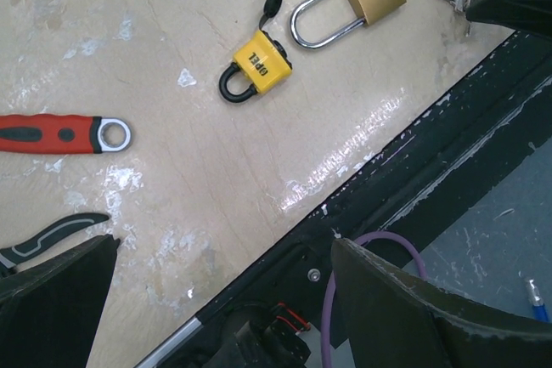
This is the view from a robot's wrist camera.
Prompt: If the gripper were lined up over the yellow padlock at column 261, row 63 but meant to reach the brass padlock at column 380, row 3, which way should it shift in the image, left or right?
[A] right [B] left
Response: [A] right

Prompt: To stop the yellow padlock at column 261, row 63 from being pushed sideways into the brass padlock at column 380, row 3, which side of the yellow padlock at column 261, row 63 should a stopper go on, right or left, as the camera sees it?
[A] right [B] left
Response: [A] right

